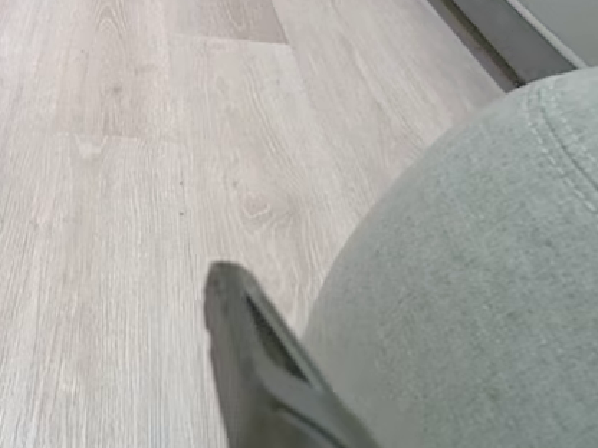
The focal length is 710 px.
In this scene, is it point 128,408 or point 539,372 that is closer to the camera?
point 539,372

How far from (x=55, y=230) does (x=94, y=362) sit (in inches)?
6.56

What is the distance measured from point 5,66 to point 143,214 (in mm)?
356

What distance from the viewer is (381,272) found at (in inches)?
12.97

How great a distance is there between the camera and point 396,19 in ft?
4.24

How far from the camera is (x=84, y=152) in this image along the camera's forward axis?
0.79 m

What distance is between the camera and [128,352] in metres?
0.59

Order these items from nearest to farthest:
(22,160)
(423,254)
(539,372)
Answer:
(539,372)
(423,254)
(22,160)

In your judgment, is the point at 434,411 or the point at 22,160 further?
the point at 22,160

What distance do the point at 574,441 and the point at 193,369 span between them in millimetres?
409

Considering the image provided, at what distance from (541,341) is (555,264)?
2.5cm

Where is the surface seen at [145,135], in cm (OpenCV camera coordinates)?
(-17.7, -10.4, 85.3)

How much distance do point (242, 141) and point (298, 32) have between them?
1.180 feet

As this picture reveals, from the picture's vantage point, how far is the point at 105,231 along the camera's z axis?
0.70 metres

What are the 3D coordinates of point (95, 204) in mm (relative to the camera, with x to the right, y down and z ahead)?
(-204, -17, 727)

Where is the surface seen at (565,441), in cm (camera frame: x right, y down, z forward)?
(6.7, 5.7, 22.7)

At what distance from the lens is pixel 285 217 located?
2.587ft

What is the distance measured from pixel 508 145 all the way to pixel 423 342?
0.08 meters

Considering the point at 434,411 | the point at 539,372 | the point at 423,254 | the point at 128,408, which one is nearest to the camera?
the point at 539,372

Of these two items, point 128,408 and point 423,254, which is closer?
point 423,254

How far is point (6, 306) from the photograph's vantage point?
0.59m

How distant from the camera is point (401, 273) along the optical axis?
12.46 inches

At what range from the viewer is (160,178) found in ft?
2.60
